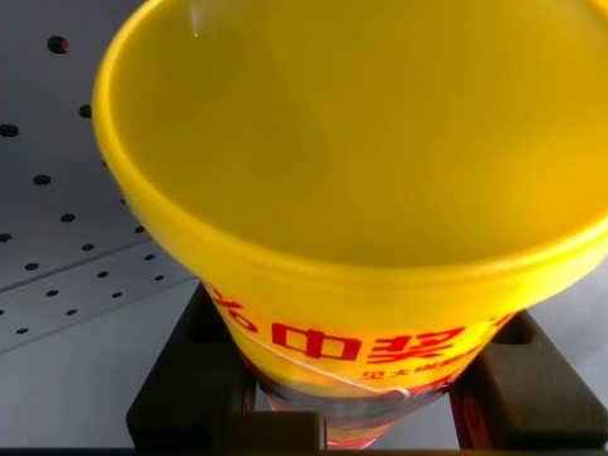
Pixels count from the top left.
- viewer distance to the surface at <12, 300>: 213 millimeters.
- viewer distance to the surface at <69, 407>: 212 millimeters.
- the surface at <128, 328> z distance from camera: 240 millimeters.
